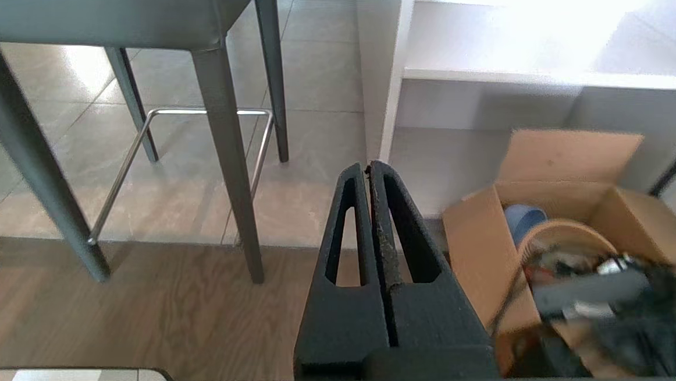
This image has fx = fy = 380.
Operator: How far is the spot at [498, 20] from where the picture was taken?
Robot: 765 mm
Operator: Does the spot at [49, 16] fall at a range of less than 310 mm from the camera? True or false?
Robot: False
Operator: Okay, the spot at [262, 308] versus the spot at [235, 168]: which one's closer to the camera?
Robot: The spot at [235, 168]
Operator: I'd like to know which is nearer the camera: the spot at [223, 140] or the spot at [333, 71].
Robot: The spot at [223, 140]
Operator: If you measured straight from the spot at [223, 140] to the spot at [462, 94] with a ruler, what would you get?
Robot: 693 mm
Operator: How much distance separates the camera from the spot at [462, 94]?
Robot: 1008 mm
